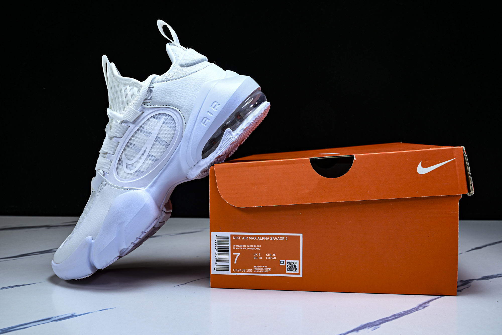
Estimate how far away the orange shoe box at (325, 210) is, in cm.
63.5
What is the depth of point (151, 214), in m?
0.509
